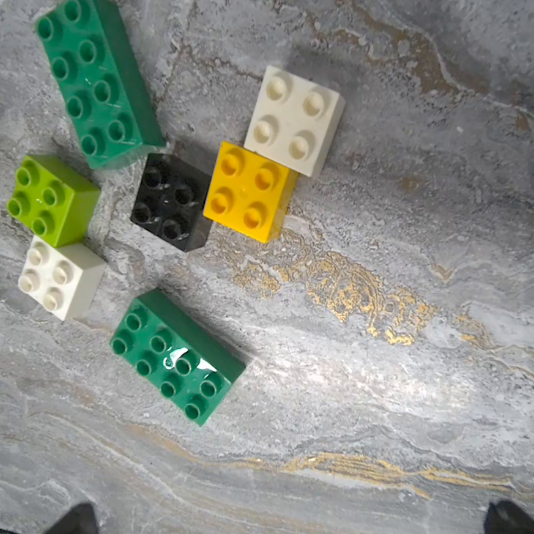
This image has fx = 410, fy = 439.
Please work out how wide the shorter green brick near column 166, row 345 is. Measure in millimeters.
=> 36 millimeters.
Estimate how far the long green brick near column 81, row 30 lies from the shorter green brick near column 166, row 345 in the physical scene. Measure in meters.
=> 0.137 meters.
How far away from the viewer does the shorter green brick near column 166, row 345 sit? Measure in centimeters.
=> 20.2 centimeters.
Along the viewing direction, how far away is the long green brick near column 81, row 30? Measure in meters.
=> 0.181 meters.
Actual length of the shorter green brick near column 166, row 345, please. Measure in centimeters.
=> 6.2 centimeters.
